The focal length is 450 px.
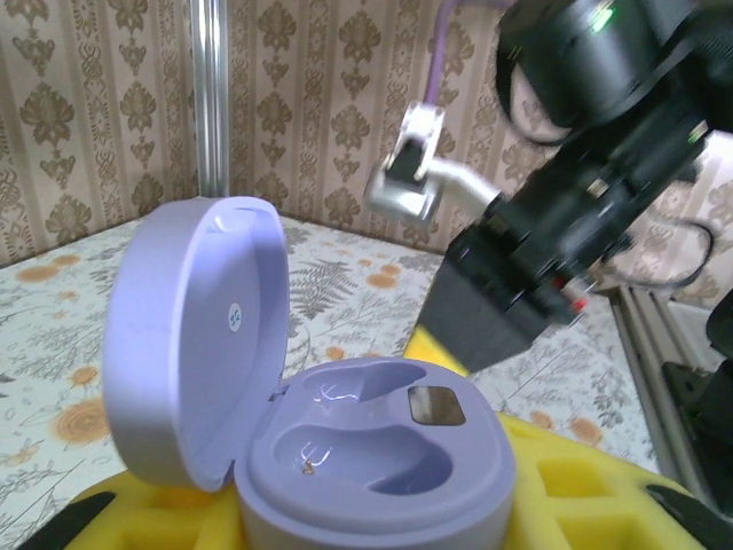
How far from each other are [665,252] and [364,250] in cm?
44.5

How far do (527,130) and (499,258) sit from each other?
0.504 meters

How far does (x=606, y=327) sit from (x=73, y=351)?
59.7 centimetres

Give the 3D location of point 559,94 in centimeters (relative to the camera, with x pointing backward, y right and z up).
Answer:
(-20.8, 8.9, 8.5)

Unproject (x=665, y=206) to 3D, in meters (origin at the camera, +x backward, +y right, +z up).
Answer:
(-0.628, 0.420, 0.098)

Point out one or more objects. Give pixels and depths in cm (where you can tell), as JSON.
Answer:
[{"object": "lilac charging case", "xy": [378, 470], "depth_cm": 6.5}, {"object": "small mirror-bright plate", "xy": [435, 403]}]

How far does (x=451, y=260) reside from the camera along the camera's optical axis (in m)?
0.220

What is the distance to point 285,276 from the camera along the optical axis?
0.318 ft

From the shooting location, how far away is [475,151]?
0.683 meters

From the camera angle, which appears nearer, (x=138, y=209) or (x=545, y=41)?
(x=545, y=41)

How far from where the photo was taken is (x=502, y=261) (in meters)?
0.217

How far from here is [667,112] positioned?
0.220 m

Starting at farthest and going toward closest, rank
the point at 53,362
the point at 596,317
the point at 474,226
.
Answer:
1. the point at 596,317
2. the point at 53,362
3. the point at 474,226

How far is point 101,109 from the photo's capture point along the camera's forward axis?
0.603 meters

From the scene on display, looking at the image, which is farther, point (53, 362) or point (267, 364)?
point (53, 362)

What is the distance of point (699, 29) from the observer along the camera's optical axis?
19.7 centimetres

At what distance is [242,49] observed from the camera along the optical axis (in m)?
0.740

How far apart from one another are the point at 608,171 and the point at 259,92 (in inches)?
26.55
